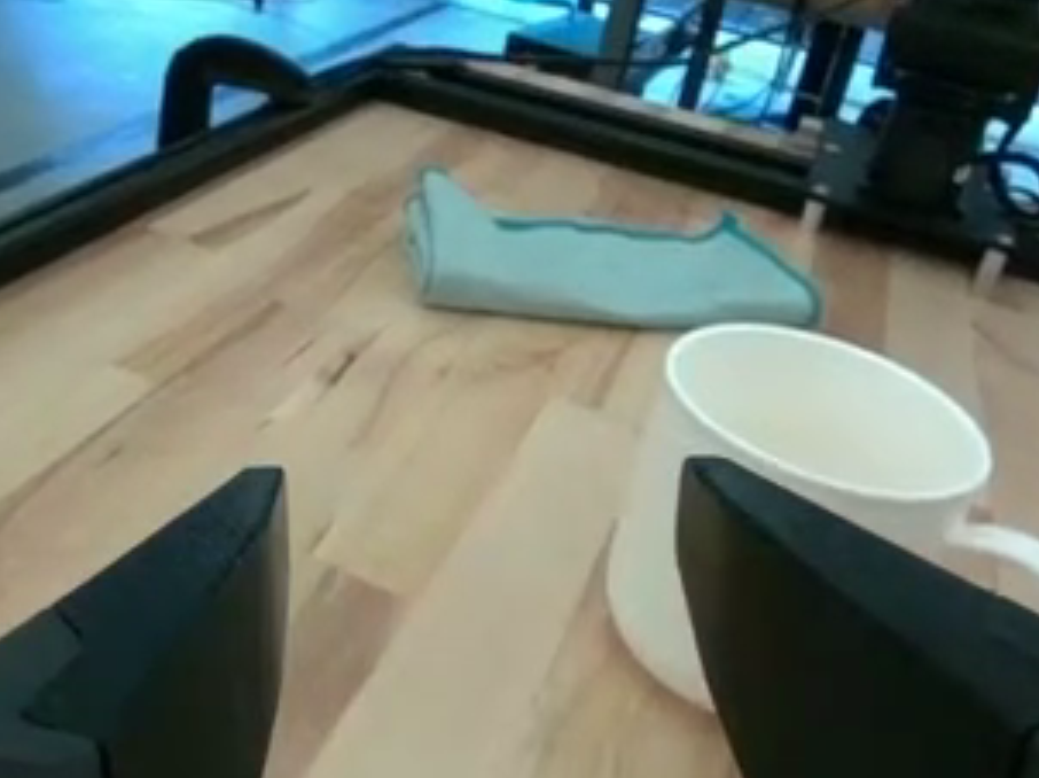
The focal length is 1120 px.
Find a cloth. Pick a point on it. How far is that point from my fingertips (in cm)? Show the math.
Where the fingertips would meet: at (479, 512), depth ≈ 11.0 cm
Cloth: at (507, 266), depth ≈ 53.4 cm
Forward = object depth − fingertip depth = 53.4 − 11.0 = 42.4 cm
Right of the fingertips ≈ 5.3 cm
Down from the fingertips ≈ -4.3 cm
Distance = √(forward² + right² + down²) = √(42.4² + 5.3² + (-4.3)²) = 42.9 cm
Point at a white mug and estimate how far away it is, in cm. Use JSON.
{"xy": [782, 397], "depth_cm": 32.8}
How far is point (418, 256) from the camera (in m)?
0.544
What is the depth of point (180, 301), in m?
0.494
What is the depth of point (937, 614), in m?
0.072
